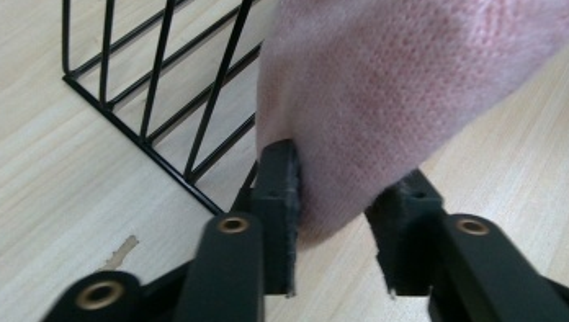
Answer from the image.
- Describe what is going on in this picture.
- A black gripper is pinching a piece of soft pink fabric between its two fingers. Beside it, a black wire frame with crossing bars stands on a pale wood-grain surface. The surface has a small brownish mark near the lower left.
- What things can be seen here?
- There is a pink cloth, a black wire frame, a black two-fingered gripper and a light wood-grain surface.
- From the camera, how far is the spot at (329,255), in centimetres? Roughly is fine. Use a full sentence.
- In camera coordinates, the spot at (329,255) has a depth of 19 cm.
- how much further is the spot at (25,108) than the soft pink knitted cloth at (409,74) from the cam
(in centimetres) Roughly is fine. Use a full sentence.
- The additional distance from the camera to the spot at (25,108), beyond the soft pink knitted cloth at (409,74), is 14 cm.
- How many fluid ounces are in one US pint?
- One US pint is 16 US fluid ounces.
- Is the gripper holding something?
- Yes, it is.
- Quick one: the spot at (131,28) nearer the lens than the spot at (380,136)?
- No
